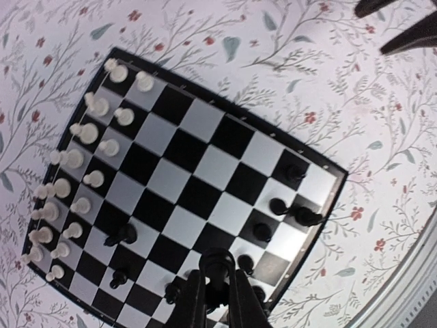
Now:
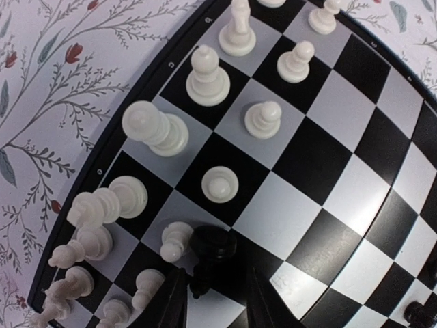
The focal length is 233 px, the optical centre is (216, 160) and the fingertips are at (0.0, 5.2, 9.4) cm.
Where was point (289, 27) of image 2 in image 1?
[128, 92]
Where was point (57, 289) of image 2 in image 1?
[33, 233]
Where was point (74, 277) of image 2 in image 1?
[42, 230]
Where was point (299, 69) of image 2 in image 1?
[128, 118]
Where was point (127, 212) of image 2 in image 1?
[61, 194]
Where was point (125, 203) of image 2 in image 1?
[59, 190]
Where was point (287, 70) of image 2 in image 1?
[122, 120]
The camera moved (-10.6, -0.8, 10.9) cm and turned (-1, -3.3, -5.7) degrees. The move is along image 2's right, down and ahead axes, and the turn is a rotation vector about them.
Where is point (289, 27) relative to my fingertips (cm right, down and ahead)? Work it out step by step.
In image 1: (128, 92)
Lens distortion: too large to triangulate
Depth ≈ 10.6 cm
Right of the camera ≈ 3.8 cm
Down from the camera ≈ -7.1 cm
Offset = (right, down, depth) - fingertips = (3.8, -7.1, 10.6) - (0.0, 5.2, 9.4) = (3.8, -12.3, 1.2) cm
Would closing now pinch that exact spot? no
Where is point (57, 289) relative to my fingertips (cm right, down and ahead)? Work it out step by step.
In image 1: (33, 233)
Lens distortion: too large to triangulate
Depth ≈ 7.9 cm
Right of the camera ≈ -7.3 cm
Down from the camera ≈ 5.9 cm
Offset = (right, down, depth) - fingertips = (-7.3, 5.9, 7.9) - (0.0, 5.2, 9.4) = (-7.3, 0.7, -1.5) cm
Would closing now pinch that exact spot? no
